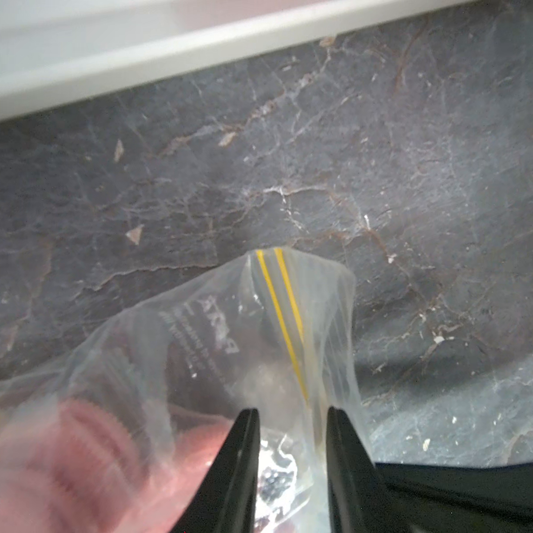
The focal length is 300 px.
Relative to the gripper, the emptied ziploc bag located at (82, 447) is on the left.
